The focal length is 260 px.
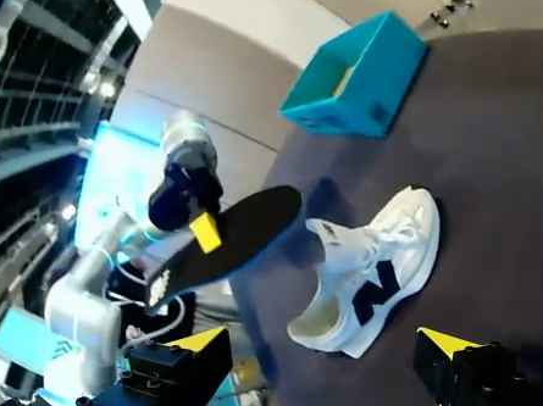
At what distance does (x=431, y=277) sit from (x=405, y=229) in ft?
0.274

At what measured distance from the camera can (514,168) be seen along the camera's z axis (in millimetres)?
227

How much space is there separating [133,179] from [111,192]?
0.674 ft

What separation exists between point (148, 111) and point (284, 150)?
1.408 metres

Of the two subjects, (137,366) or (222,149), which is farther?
(222,149)

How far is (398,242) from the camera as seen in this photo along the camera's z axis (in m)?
0.295

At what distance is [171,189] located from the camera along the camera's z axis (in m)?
0.335

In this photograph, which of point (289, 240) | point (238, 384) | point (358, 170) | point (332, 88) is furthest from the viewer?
point (238, 384)

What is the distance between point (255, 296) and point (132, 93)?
1.817 metres

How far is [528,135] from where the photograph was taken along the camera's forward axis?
21.2 centimetres

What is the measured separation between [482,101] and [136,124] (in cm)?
215.1

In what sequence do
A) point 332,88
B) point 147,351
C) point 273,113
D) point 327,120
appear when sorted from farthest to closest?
1. point 273,113
2. point 332,88
3. point 327,120
4. point 147,351

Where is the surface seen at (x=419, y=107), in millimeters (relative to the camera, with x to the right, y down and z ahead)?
(286, -207, 437)

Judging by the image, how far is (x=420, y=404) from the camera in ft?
0.701

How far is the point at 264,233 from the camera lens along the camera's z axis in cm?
24.5

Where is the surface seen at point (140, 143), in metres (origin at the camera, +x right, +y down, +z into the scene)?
(-0.894, -0.421, 1.555)

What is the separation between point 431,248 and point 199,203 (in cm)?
31.1

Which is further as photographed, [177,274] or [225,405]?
[225,405]

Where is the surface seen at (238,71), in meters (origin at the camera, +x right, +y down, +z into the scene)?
(-0.269, -0.932, 1.650)

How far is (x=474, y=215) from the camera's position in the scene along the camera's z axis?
0.875 feet

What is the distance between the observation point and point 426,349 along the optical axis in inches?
2.93

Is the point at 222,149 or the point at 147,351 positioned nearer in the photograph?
the point at 147,351

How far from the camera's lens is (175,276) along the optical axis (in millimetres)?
283
